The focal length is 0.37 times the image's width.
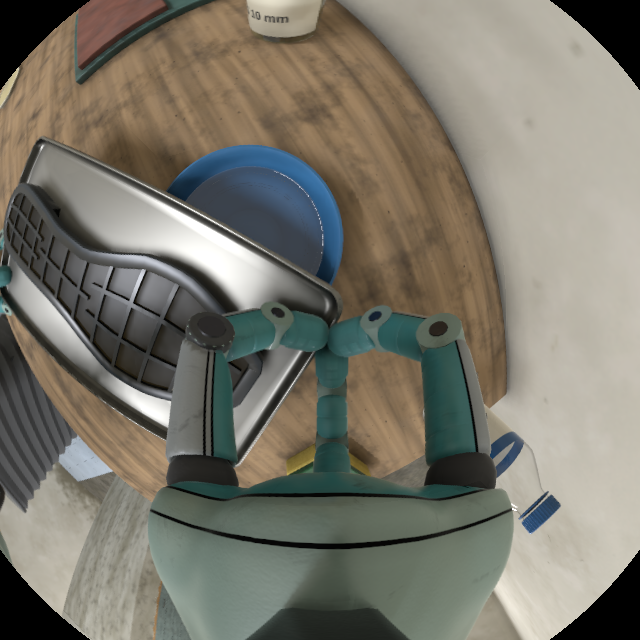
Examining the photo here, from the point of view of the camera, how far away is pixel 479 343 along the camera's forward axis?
0.776 feet

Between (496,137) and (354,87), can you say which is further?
(354,87)

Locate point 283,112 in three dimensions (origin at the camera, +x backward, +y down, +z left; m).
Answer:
(-0.141, -0.170, 0.030)

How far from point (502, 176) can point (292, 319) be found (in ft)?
0.713

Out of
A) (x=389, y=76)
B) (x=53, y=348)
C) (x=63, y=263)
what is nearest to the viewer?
(x=63, y=263)

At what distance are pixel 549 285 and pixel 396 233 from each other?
160 mm

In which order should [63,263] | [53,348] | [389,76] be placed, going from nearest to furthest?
[63,263]
[53,348]
[389,76]

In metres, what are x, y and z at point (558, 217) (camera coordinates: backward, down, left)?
(-0.105, -0.080, -0.187)

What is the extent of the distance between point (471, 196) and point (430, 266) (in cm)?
9.3

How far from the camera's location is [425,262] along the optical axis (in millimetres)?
197

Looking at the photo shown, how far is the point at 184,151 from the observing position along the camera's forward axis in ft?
0.453

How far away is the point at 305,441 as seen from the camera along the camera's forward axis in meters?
0.238

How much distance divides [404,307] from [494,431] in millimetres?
146

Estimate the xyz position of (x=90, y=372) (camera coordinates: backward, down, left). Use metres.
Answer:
(-0.115, 0.039, 0.171)

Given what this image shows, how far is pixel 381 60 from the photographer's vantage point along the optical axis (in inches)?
5.01

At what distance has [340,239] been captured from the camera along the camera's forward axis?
5.17 inches

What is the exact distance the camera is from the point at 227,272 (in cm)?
11.4

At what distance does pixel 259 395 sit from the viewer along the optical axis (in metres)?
0.137

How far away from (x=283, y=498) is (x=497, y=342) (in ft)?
1.042

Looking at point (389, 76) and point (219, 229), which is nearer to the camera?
point (219, 229)

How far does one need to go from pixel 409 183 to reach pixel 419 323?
15.5 centimetres

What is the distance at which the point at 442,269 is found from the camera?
0.202 meters
